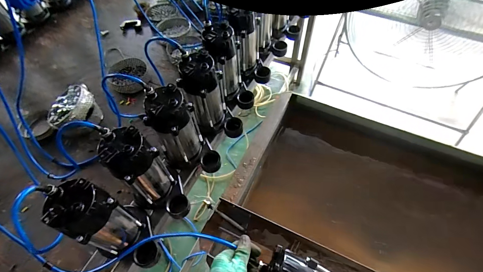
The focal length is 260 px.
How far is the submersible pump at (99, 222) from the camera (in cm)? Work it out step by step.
Opposite edges: (38, 189), (160, 253)
True size ≈ 27.9 cm
Size in the image = √((160 − 38)² + (253 − 189)²) = 138 px
Depth = focal length × true size / size in the image = 260 × 27.9 / 138 = 52.6 cm
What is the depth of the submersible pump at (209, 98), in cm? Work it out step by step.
Opposite edges: (193, 51), (233, 138)
True size ≈ 25.4 cm
Size in the image = √((233 − 193)² + (138 − 51)²) = 96 px
Depth = focal length × true size / size in the image = 260 × 25.4 / 96 = 68.8 cm
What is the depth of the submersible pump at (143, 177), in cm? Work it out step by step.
Opposite edges: (103, 128), (185, 216)
True size ≈ 26.8 cm
Size in the image = √((185 − 103)² + (216 − 128)²) = 120 px
Depth = focal length × true size / size in the image = 260 × 26.8 / 120 = 58.1 cm
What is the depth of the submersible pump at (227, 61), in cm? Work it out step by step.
Opposite edges: (214, 23), (241, 109)
True size ≈ 26.5 cm
Size in the image = √((241 − 214)² + (109 − 23)²) = 90 px
Depth = focal length × true size / size in the image = 260 × 26.5 / 90 = 76.6 cm
